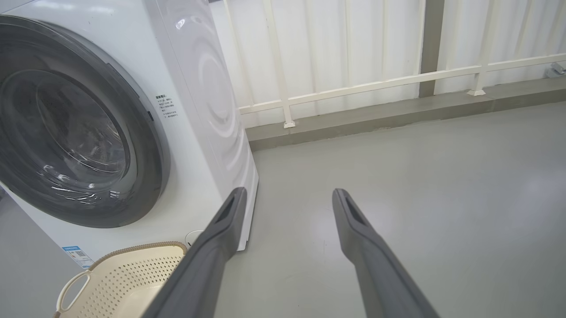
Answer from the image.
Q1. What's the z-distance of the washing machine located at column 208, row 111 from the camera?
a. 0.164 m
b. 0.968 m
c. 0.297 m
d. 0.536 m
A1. d

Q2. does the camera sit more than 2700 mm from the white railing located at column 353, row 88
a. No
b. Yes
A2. a

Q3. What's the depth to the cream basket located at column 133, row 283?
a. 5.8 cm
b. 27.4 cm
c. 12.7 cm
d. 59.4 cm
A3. d

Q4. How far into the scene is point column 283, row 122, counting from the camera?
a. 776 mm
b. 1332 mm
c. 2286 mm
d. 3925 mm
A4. b

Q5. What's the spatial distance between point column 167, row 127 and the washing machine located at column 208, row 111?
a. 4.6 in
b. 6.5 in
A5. a

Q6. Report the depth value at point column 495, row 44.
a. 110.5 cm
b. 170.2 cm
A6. a

